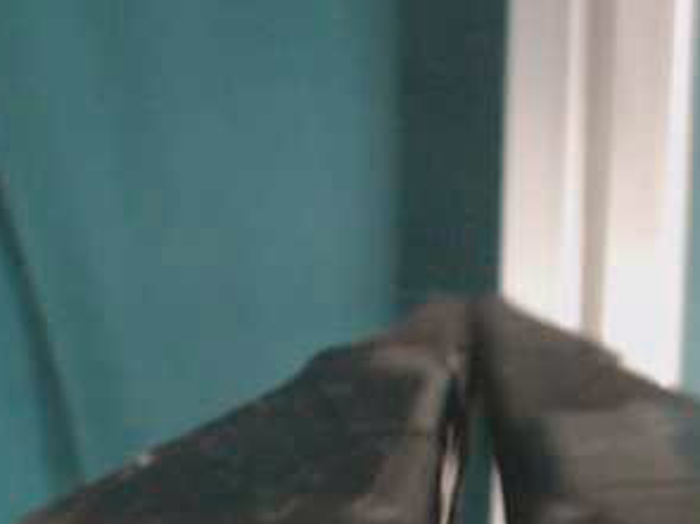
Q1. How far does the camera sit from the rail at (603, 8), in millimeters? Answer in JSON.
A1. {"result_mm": 249}

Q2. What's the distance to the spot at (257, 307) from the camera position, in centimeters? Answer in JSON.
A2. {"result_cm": 32.1}

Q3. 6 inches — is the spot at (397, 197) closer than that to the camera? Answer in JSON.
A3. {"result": false}

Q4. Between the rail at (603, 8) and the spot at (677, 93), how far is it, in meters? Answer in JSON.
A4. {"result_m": 0.019}

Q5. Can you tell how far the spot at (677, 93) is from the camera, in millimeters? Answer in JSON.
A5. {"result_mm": 249}

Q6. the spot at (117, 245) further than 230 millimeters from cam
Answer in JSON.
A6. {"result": true}

